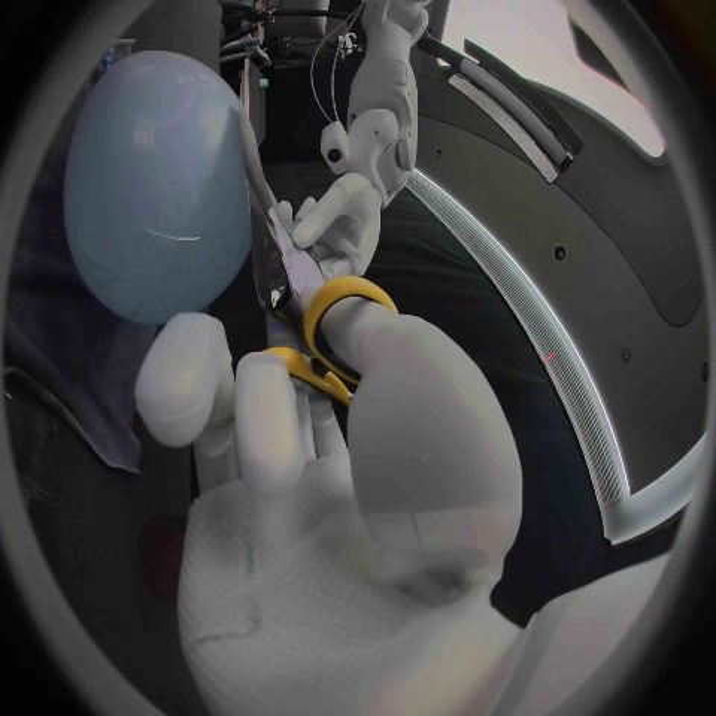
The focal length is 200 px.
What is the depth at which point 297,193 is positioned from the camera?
1450 millimetres

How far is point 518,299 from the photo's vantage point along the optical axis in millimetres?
1132

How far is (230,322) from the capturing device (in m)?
0.766

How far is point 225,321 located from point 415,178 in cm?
208.4

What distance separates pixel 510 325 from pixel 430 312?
682 mm

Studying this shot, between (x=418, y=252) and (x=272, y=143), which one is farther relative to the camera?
(x=272, y=143)

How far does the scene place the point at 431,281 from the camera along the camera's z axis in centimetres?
114.1

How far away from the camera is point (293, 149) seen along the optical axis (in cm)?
180.6

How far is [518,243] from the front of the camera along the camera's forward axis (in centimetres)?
103.3

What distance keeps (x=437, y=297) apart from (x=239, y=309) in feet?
3.392

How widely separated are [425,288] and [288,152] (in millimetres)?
2091

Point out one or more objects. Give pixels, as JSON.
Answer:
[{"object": "scissors", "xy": [321, 330]}]

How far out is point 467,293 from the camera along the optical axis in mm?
1166

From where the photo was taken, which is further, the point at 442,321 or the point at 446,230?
the point at 446,230

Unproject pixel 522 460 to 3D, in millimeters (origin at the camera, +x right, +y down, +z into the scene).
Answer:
(786, 378, 686)

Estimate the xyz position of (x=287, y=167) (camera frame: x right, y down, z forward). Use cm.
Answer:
(-71.4, -166.1, 175.3)

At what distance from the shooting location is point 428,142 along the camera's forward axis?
1469 millimetres
